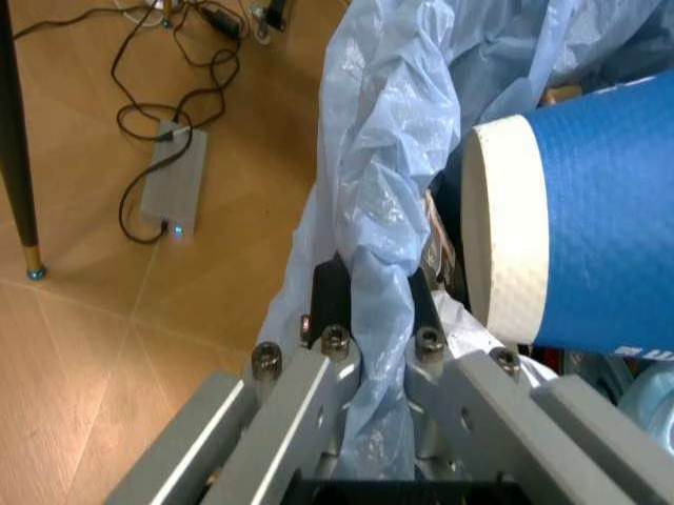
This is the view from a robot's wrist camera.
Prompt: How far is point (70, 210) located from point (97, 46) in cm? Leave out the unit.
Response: 46.6

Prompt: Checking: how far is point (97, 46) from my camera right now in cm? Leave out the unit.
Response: 106.2

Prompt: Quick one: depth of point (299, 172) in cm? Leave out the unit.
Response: 118.3

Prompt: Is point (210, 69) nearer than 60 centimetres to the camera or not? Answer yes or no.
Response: no

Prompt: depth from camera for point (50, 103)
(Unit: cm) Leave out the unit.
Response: 93.7

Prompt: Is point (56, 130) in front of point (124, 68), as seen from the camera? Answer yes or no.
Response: yes

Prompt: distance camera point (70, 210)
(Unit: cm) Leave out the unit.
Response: 85.0

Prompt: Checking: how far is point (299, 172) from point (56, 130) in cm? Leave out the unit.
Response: 68.7

